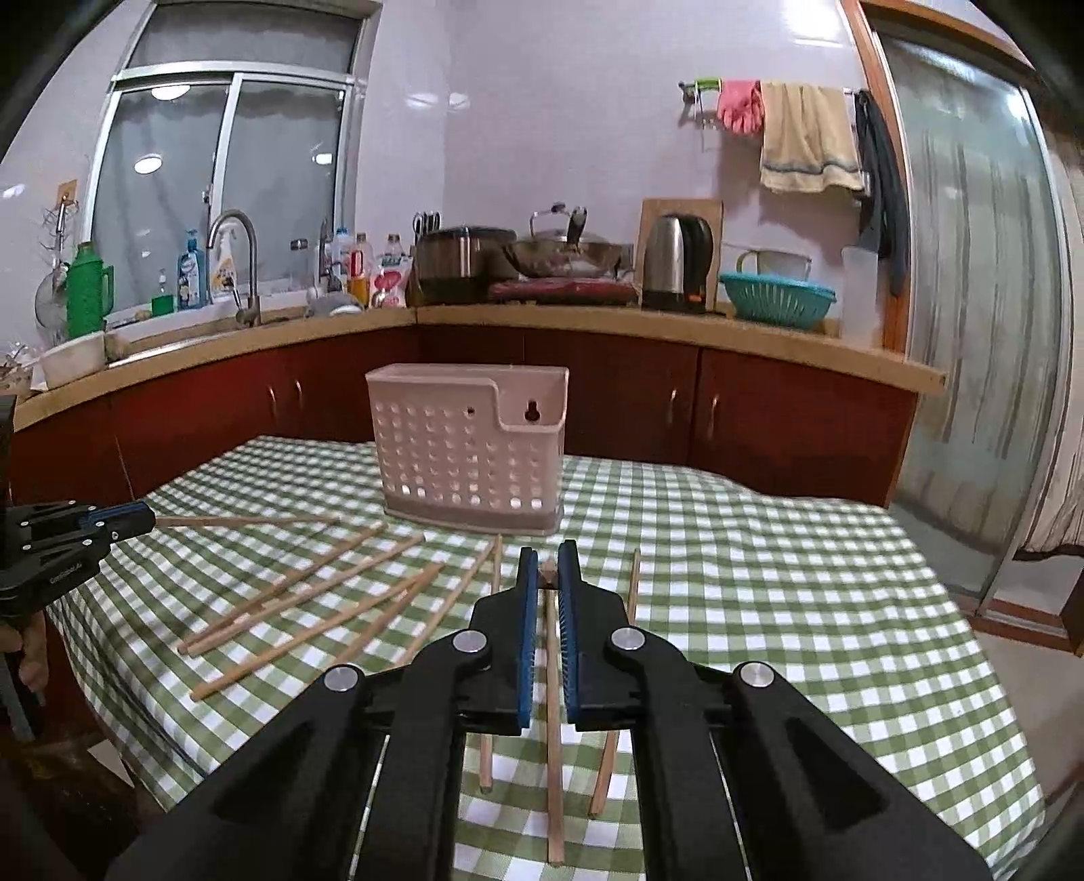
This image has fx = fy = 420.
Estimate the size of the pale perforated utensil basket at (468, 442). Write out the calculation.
True span ≈ 15.6 cm
Edges: (462, 526), (467, 365)
Apparent span = √((467 − 462)² + (526 − 365)²) = 161 px
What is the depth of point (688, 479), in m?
0.504
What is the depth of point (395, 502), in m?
0.404
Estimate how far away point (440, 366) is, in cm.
40.0
